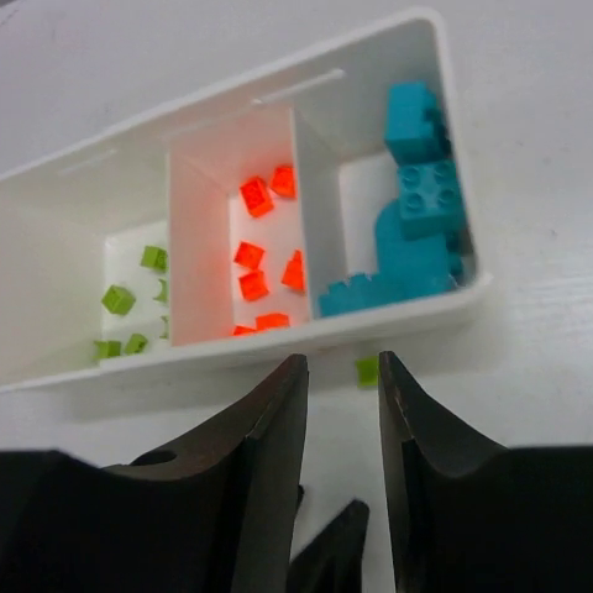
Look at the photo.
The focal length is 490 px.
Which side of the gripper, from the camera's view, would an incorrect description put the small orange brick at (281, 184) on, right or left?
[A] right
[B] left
[A] right
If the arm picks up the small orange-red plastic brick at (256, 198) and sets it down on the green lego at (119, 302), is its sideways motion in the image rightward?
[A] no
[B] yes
[A] no
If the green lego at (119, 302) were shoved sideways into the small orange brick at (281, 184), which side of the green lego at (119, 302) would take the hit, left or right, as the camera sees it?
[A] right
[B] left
[A] right
